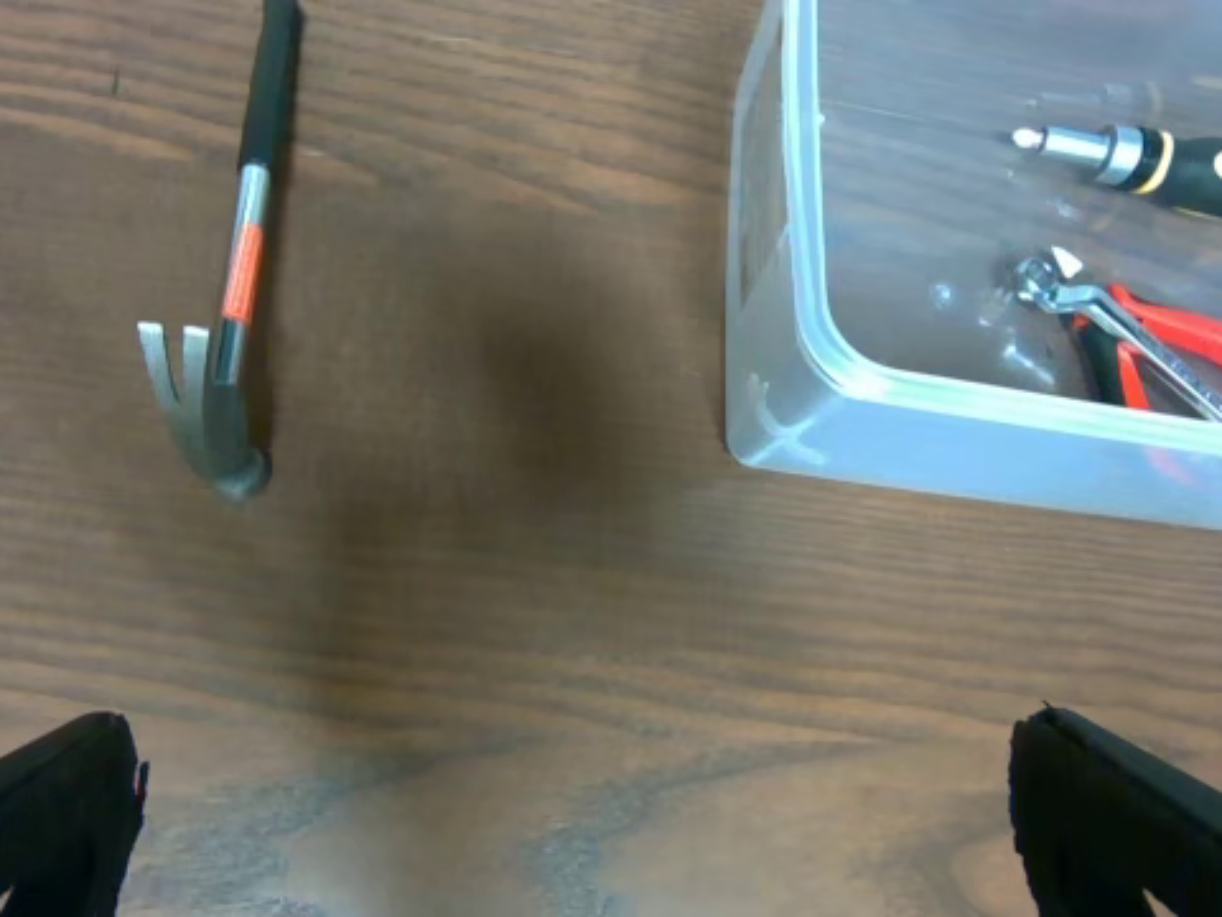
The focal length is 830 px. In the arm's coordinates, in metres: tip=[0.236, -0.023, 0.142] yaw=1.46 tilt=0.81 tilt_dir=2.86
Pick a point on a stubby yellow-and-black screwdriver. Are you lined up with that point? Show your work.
Stubby yellow-and-black screwdriver: at (1213, 177)
Where the gripper would land if lowered straight down: (501, 752)
Error right in the image ≈ 0.272 m
Error up in the image ≈ 0.218 m
Image right, in the arm's axes = (cos(yaw), sin(yaw)) = (cos(1.46), sin(1.46)) = (0.111, 0.994)
Image up, in the arm's axes = (-sin(yaw), cos(yaw)) = (-0.994, 0.111)
Move = error right × image right + error up × image up = 0.272 × (0.111, 0.994) + 0.218 × (-0.994, 0.111) = (-0.186, 0.295) m
New position = tip + move = (0.236, -0.023) + (-0.186, 0.295) = (0.050, 0.272) m
Distance to move = √((-0.186)² + 0.295²) = 0.349 m
Lined up (within 0.02 m)? 0.349 ≥ 0.02, so no
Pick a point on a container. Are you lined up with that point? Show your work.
Container: at (907, 380)
Where the gripper would land if lowered straight down: (501, 752)
Error right in the image ≈ 0.081 m
Error up in the image ≈ 0.079 m
Image right, in the arm's axes = (cos(yaw), sin(yaw)) = (cos(1.46), sin(1.46)) = (0.111, 0.994)
Image up, in the arm's axes = (-sin(yaw), cos(yaw)) = (-0.994, 0.111)
Move = error right × image right + error up × image up = 0.081 × (0.111, 0.994) + 0.079 × (-0.994, 0.111) = (-0.070, 0.089) m
New position = tip + move = (0.236, -0.023) + (-0.070, 0.089) = (0.166, 0.066) m
Distance to move = √((-0.070)² + 0.089²) = 0.113 m
Lined up (within 0.02 m)? 0.113 ≥ 0.02, so no
